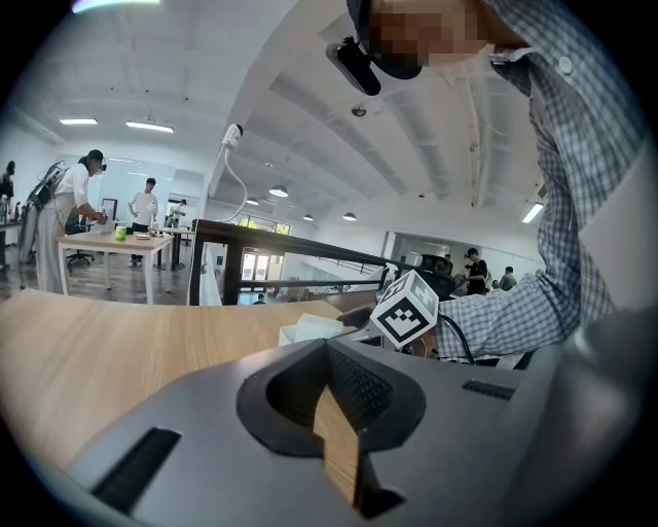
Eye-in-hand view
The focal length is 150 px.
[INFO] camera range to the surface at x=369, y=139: 3.05 m
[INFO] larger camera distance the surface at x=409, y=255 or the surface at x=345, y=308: the surface at x=409, y=255
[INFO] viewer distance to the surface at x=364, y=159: 3.69 m
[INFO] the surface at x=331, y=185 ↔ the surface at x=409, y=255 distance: 3.88 m
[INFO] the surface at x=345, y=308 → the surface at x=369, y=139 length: 4.03 m
